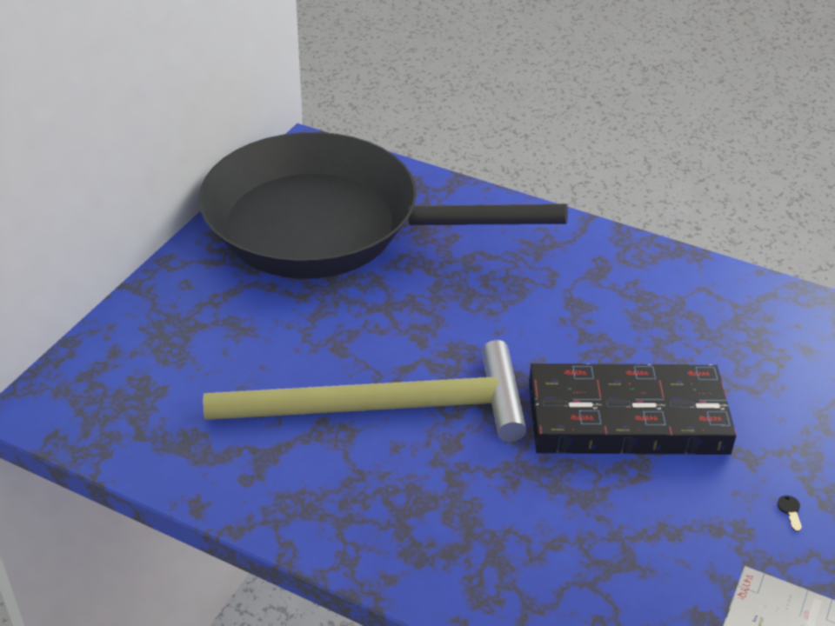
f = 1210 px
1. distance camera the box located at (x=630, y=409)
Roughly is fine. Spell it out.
one thousand one hundred twenty-two millimetres
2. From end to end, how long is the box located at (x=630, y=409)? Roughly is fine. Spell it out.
one hundred eighty-three millimetres
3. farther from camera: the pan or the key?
the pan
